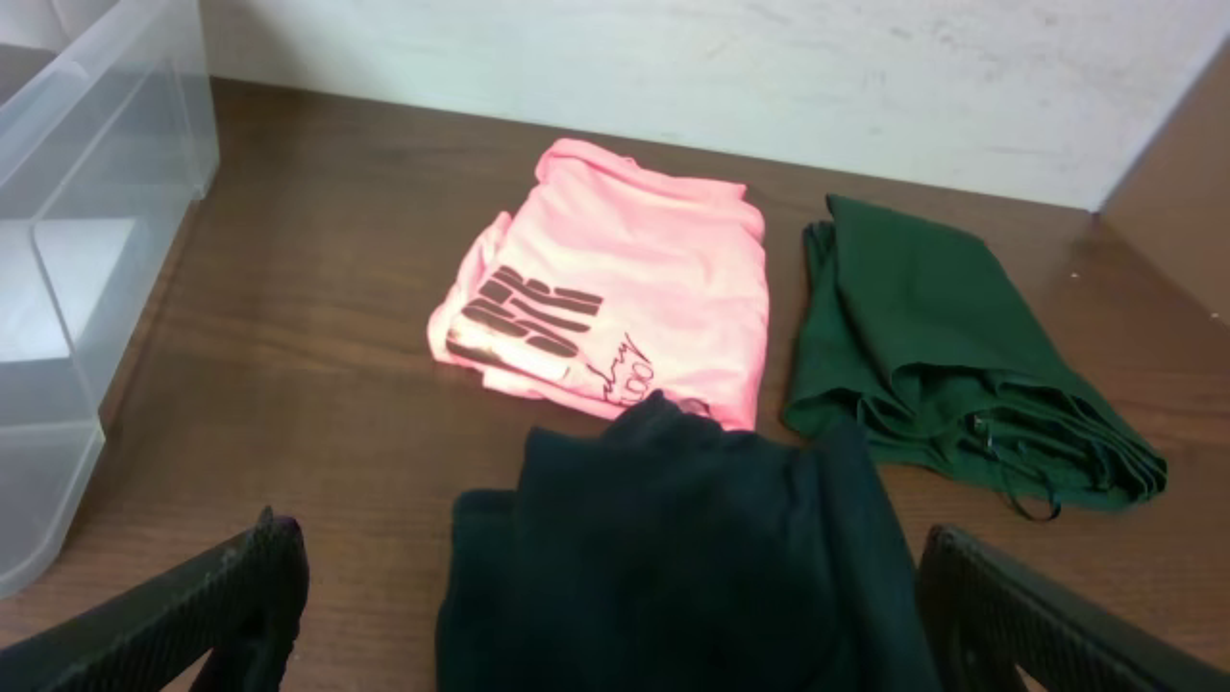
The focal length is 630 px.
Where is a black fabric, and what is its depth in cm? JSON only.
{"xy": [685, 564], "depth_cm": 24.2}
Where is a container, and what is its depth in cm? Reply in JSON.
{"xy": [108, 137], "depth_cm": 26.7}
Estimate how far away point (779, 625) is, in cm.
23.0
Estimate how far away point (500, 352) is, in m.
0.313
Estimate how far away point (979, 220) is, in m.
0.582
